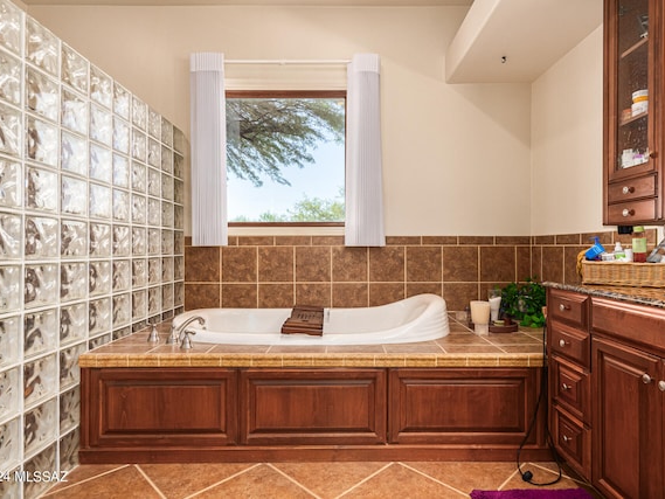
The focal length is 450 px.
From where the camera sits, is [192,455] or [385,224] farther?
[385,224]

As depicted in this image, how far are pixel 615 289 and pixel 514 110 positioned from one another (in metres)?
2.08

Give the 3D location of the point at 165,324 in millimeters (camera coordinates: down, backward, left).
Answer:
(478, -2905, 1067)

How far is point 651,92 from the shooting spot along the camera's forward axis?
1667 mm

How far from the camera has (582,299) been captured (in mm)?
1765

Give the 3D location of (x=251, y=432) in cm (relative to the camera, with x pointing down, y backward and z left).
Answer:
(89, -219, 39)

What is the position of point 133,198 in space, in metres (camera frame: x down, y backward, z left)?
(-0.30, -2.62, 1.14)

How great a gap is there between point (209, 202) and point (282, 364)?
1536 millimetres

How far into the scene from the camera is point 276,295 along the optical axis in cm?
335

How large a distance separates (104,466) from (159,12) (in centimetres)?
305

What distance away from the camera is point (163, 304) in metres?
3.03

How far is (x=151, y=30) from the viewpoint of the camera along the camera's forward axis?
3.37 metres

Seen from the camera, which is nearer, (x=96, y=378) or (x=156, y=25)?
(x=96, y=378)

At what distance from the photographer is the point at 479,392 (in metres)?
2.18

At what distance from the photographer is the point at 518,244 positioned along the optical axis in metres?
3.38

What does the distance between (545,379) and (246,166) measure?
2434mm

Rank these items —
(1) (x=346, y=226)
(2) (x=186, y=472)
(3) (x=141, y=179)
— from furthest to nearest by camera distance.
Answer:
(1) (x=346, y=226), (3) (x=141, y=179), (2) (x=186, y=472)

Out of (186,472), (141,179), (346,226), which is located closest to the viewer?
(186,472)

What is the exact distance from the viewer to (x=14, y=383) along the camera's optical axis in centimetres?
173

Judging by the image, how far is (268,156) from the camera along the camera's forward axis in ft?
11.1

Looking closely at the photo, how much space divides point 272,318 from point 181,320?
2.37 feet

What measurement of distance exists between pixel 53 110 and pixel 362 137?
1937mm

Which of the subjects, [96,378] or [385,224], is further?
[385,224]
